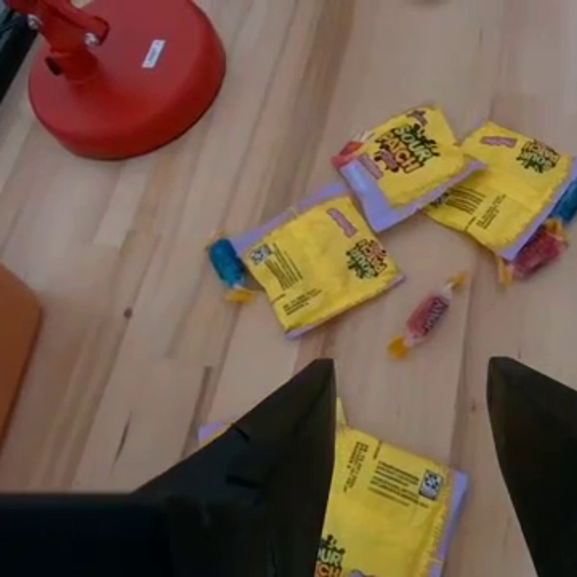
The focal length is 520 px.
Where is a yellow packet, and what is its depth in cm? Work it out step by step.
Pixel: (319, 263)
Edges: (265, 288), (370, 230)
Size in pixels = √((370 − 265)² + (288 − 230)²) = 120 px
Actual size ≈ 7.2 cm
Distance = focal length × actual size / size in pixels = 520 × 7.2 / 120 = 31.2 cm
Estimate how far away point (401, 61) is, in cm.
37.3
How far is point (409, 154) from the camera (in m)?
0.324
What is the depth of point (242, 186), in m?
0.352
